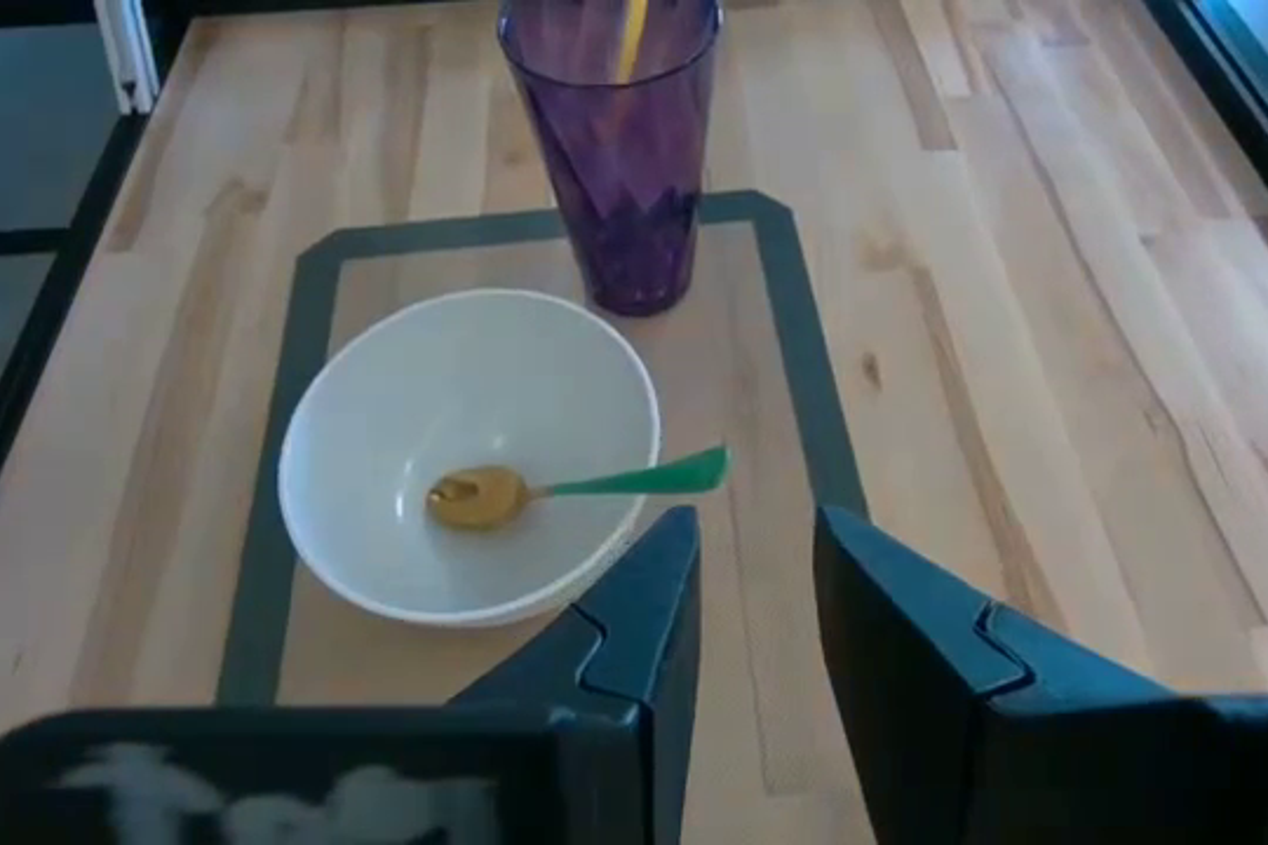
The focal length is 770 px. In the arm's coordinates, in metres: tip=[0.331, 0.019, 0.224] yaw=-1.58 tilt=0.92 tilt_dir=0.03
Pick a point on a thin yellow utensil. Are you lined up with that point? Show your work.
Thin yellow utensil: pixel (628, 45)
Going straight down, the gripper lands at: (762, 775)
Offset right in the image ~ -0.049 m
Offset up in the image ~ 0.286 m
Image right, in the arm's axes = (cos(yaw), sin(yaw)) = (cos(-1.58), sin(-1.58)) = (-0.009, -1.000)
Image up, in the arm's axes = (-sin(yaw), cos(yaw)) = (1.000, -0.009)
Move = offset right * image right + offset up * image up = -0.049 * (-0.009, -1.000) + 0.286 * (1.000, -0.009) = (0.286, 0.046) m
Target = tip + move = (0.331, 0.019) + (0.286, 0.046) = (0.617, 0.065) m
Distance to move = sqrt(0.286**2 + 0.046**2) = 0.290 m
Lined up (within 0.02 m)? 0.290 >= 0.02, so no
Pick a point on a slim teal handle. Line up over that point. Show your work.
Slim teal handle: pixel (696, 472)
Going straight down, the gripper lands at: (762, 775)
Offset right in the image ~ -0.020 m
Offset up in the image ~ 0.086 m
Image right, in the arm's axes = (cos(yaw), sin(yaw)) = (cos(-1.58), sin(-1.58)) = (-0.009, -1.000)
Image up, in the arm's axes = (-sin(yaw), cos(yaw)) = (1.000, -0.009)
Move = offset right * image right + offset up * image up = -0.020 * (-0.009, -1.000) + 0.086 * (1.000, -0.009) = (0.086, 0.019) m
Target = tip + move = (0.331, 0.019) + (0.086, 0.019) = (0.417, 0.038) m
Distance to move = sqrt(0.086**2 + 0.019**2) = 0.088 m
Lined up already (within 0.02 m)? 0.088 >= 0.02, so no
